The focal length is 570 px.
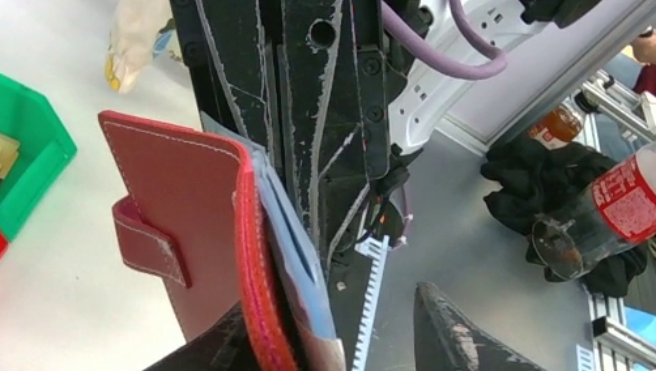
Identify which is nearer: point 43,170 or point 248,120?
point 248,120

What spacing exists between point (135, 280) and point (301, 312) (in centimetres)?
48.5

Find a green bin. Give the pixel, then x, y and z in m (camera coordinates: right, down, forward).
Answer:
(34, 120), at (-0.268, -0.058, 0.530)

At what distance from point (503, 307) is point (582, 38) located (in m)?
0.41

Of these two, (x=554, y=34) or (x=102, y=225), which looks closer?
(x=102, y=225)

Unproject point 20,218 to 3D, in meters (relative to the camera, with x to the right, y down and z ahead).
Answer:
(-0.267, 0.030, 0.498)

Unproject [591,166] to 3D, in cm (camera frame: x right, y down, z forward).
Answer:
(44.1, -3.1, 92.9)

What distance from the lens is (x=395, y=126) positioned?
0.59 meters

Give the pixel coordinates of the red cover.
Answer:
(179, 192)

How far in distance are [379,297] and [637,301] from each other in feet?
7.92

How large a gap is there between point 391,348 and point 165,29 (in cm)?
41.2

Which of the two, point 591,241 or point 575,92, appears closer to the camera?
point 591,241

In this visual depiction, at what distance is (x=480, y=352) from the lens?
0.09 metres

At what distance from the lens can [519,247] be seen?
2.864 feet

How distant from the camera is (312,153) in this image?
0.17 meters

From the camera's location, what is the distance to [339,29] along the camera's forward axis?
17.7 cm

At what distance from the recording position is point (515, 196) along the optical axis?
87.8cm

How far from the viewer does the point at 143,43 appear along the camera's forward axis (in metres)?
0.47

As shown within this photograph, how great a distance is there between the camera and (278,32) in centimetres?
18.1
